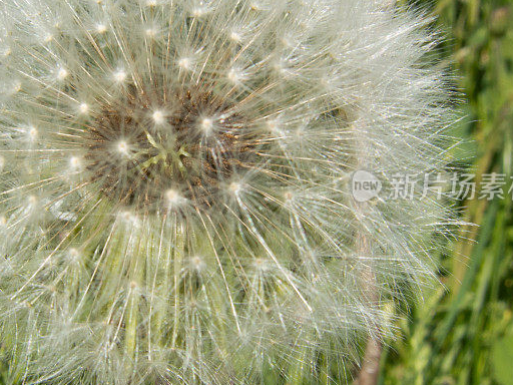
* **the seed head center longest visible dimension:** 1.4 centimetres
